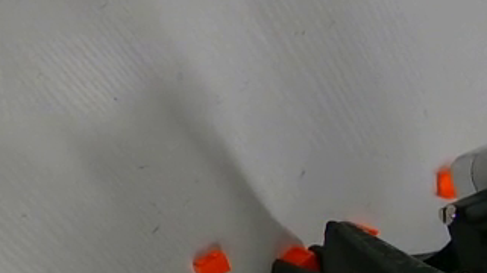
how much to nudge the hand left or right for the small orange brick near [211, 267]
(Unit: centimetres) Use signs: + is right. +2.8
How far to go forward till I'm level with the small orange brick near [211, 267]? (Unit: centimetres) 6.7
